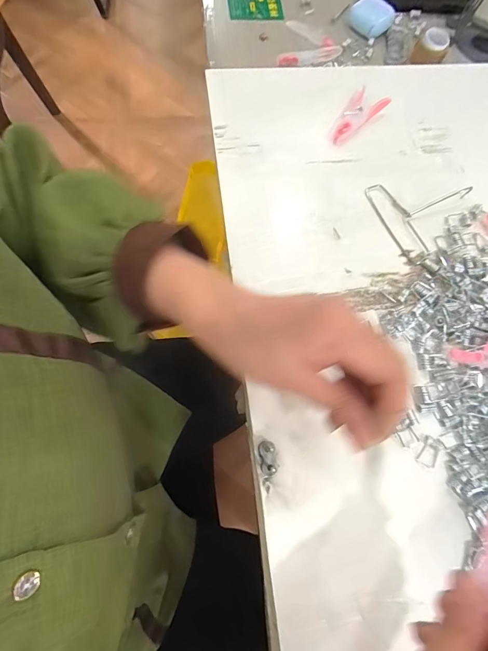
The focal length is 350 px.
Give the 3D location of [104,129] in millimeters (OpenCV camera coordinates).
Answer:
(-537, -754, 1358)

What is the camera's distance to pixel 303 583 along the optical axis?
0.24 m

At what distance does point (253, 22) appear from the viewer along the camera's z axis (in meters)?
0.44

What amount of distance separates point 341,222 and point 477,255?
0.13 m

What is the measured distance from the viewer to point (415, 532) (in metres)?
0.26

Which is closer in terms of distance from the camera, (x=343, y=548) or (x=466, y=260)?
(x=343, y=548)

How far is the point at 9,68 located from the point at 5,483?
1.66 meters

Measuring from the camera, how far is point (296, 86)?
1.280ft

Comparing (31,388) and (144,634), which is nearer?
(31,388)

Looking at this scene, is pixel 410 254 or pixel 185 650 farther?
pixel 185 650

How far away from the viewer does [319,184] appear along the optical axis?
347 millimetres

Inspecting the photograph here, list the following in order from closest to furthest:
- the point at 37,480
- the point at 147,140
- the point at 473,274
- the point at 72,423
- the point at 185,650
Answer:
the point at 37,480 → the point at 72,423 → the point at 473,274 → the point at 185,650 → the point at 147,140

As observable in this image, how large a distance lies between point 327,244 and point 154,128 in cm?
121.4

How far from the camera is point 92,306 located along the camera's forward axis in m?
0.25

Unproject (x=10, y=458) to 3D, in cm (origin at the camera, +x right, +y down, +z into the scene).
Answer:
(-11.1, 6.3, 16.8)

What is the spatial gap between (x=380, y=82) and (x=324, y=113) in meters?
0.08

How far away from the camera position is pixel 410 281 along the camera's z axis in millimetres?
320

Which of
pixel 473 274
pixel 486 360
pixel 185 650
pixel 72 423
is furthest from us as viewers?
pixel 185 650

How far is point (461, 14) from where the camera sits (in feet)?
1.50

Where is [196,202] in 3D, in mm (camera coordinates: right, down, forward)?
(-123, -317, 915)

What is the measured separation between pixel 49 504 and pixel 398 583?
0.23 metres

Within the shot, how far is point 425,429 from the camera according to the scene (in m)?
0.28

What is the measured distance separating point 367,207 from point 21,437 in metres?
0.33
